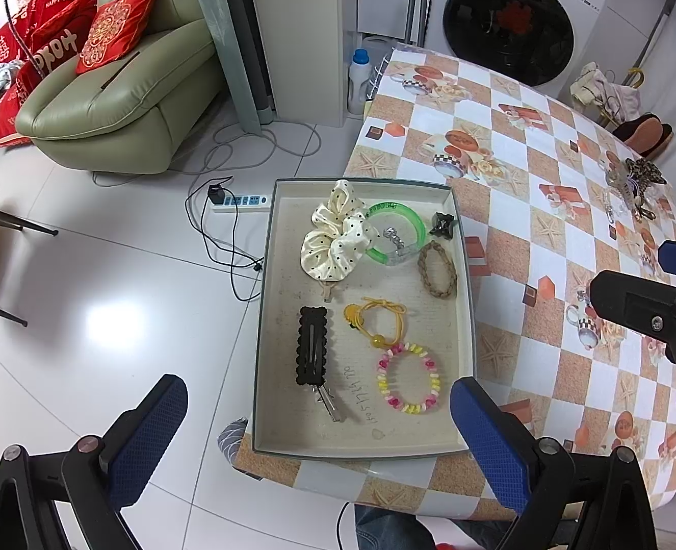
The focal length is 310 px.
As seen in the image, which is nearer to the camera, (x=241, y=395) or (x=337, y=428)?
(x=337, y=428)

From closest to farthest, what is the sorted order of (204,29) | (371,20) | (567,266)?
1. (567,266)
2. (204,29)
3. (371,20)

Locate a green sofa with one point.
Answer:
(125, 91)

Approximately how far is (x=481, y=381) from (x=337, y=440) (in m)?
0.165

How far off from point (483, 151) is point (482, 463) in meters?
0.449

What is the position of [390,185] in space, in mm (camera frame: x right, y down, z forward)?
(62, -104, 354)

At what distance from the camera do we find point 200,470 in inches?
28.66

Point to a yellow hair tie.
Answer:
(374, 320)

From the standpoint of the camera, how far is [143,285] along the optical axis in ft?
3.025

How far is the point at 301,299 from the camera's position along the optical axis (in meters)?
0.327

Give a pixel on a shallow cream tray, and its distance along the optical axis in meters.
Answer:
(462,305), 0.318 meters

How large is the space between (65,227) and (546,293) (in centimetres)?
164.9

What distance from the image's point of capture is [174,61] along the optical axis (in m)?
0.623

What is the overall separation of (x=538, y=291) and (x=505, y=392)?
134 millimetres

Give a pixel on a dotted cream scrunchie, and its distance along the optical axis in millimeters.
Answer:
[339,239], 307 millimeters

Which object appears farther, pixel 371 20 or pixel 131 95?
pixel 371 20

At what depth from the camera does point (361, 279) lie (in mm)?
335

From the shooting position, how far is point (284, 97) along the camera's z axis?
3.417 feet

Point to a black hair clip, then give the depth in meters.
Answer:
(311, 346), 0.300 meters

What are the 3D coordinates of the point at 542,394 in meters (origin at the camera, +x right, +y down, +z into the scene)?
(0.244, 0.136, 0.296)

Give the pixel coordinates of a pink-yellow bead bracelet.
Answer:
(410,378)

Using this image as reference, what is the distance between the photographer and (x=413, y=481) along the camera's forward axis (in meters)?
0.262

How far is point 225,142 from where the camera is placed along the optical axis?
1.122 meters
